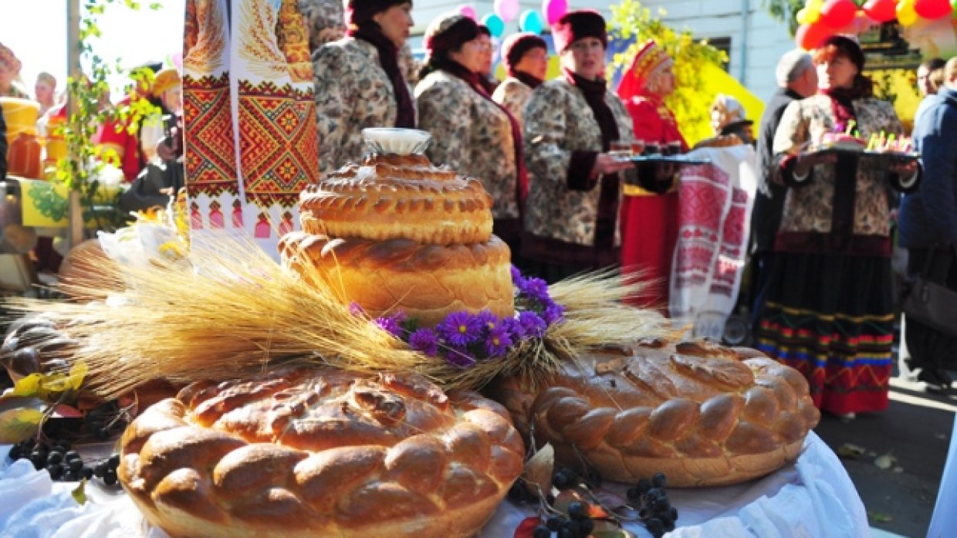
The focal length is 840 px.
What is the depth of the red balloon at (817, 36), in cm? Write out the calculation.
Opposite edges: (796, 34), (834, 34)
Real size ≈ 21.7 cm
Size in the image = 834 - 796 = 38 px
Depth = focal length × real size / size in the image = 840 × 21.7 / 38 = 479.7 cm
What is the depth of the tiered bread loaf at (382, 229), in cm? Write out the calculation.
Opposite edges: (279, 248), (509, 248)
Real size ≈ 35.7 cm
Size in the image = 509 - 279 = 230 px
Depth = focal length × real size / size in the image = 840 × 35.7 / 230 = 130.4 cm
